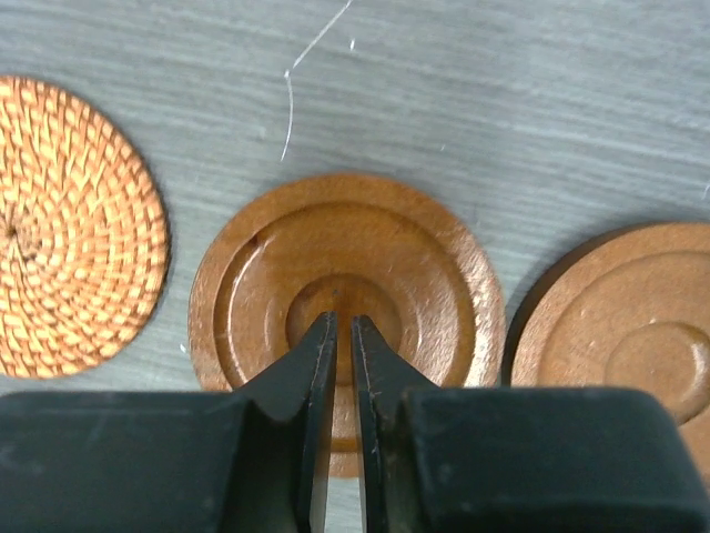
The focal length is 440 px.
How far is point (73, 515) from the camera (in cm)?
2.9
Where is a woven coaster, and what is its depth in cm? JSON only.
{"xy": [82, 219], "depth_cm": 15.1}
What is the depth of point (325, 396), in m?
0.095
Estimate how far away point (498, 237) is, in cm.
15.3
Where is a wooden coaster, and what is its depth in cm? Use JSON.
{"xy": [351, 244], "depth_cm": 14.7}
